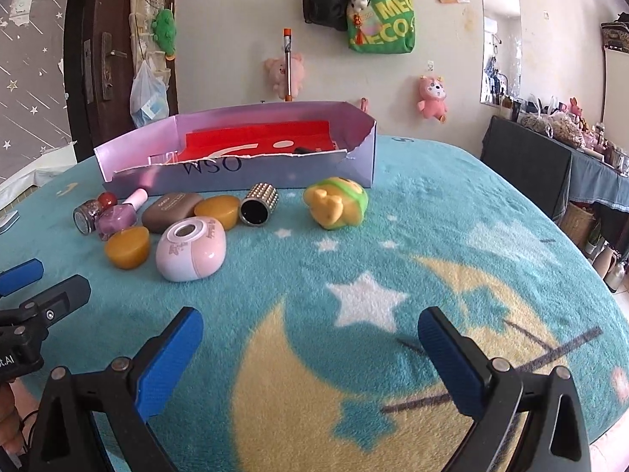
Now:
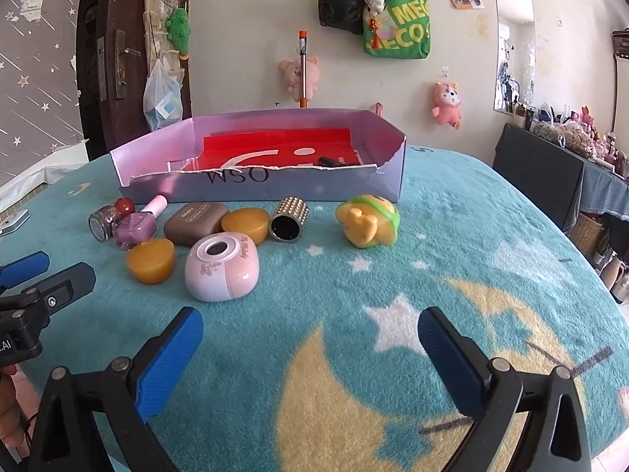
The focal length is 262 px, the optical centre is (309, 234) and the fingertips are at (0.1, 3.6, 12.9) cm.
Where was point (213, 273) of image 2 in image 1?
[180, 253]
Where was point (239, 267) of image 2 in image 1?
[205, 247]
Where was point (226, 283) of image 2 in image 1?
[192, 262]
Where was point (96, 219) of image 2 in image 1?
[80, 213]
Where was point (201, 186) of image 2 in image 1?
[179, 178]
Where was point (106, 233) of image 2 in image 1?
[89, 226]
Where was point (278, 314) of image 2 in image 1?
[242, 292]
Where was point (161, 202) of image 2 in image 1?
[141, 195]
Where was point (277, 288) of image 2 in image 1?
[243, 268]
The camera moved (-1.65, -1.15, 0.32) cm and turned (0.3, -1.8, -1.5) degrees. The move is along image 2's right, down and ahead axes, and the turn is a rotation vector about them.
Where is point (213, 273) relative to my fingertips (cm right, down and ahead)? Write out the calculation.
Same point in image 1: (180, 253)
Lens distortion: too large to triangulate
Estimated depth ≈ 13.1 cm
Right of the camera ≈ -5.1 cm
Down from the camera ≈ 2.1 cm
Offset = (right, down, depth) - fingertips = (-5.1, 2.1, 13.1) - (0.1, 3.6, 12.9) = (-5.2, -1.5, 0.2) cm
Would closing now pinch that exact spot? no
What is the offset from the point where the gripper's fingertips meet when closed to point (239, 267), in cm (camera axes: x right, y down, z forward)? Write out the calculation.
Same point in image 1: (205, 247)
Lens distortion: too large to triangulate
Estimated depth ≈ 13.6 cm
Right of the camera = (x - centre x) × depth / focal length = (239 - 309) × 13.6 / 262 = -3.6 cm
Down from the camera = (y - centre y) × depth / focal length = (267 - 234) × 13.6 / 262 = 1.7 cm
Offset = (right, down, depth) - fingertips = (-3.6, 1.7, 13.6) - (0.1, 3.6, 12.9) = (-3.7, -1.9, 0.7) cm
Would closing now pinch that exact spot? maybe
